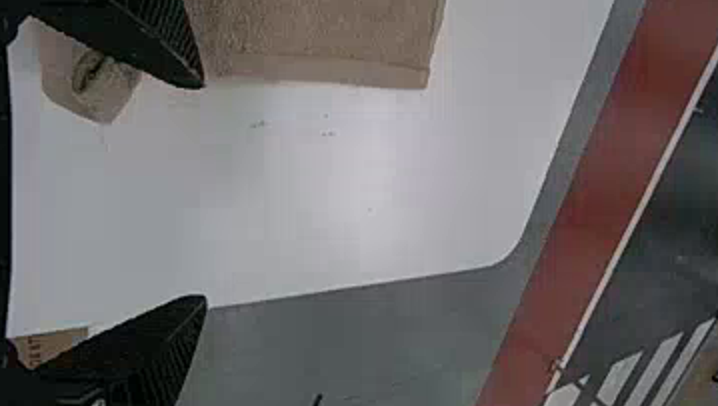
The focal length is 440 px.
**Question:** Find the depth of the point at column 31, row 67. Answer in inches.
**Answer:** roughly 8 in

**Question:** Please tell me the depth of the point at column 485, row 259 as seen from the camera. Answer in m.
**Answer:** roughly 0.46 m

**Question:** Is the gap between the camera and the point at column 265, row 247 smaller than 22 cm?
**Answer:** no

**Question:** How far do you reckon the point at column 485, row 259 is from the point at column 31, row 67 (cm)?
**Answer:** roughly 40 cm

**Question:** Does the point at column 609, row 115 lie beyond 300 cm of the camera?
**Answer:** no

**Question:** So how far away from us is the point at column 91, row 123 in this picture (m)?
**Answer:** roughly 0.23 m

